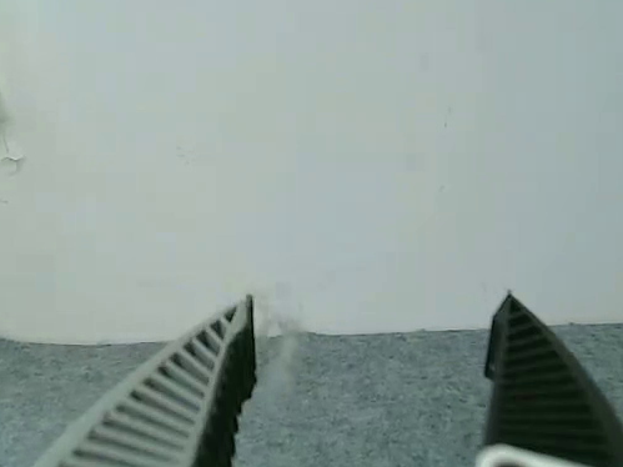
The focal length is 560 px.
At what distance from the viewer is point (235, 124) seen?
46.7 centimetres

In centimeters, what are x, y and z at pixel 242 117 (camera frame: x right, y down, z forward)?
(-5.7, -9.6, 46.4)

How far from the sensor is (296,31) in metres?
0.438

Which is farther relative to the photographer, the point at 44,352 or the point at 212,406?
the point at 44,352

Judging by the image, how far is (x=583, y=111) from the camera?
1.414 feet

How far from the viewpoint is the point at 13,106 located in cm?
48.6

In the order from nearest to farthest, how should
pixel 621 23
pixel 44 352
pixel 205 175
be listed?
pixel 621 23 → pixel 205 175 → pixel 44 352

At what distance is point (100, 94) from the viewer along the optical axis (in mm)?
473

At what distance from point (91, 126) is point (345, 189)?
22.4 centimetres

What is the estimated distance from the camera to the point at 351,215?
479mm

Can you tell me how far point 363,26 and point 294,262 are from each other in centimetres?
20.6

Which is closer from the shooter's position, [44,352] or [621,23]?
[621,23]

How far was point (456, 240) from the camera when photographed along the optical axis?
1.557 feet

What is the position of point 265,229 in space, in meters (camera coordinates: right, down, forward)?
(-0.040, -0.004, 0.493)

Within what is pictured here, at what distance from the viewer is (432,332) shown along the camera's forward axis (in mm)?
493

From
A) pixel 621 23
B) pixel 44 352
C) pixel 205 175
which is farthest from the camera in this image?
pixel 44 352

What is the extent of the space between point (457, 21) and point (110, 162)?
310 millimetres

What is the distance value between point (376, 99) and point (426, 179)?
0.077 meters

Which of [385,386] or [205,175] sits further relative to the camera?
[205,175]

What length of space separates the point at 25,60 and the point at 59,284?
203mm

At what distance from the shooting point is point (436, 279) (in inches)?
19.18

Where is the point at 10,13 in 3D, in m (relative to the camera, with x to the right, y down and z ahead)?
(-0.248, -0.182, 0.461)
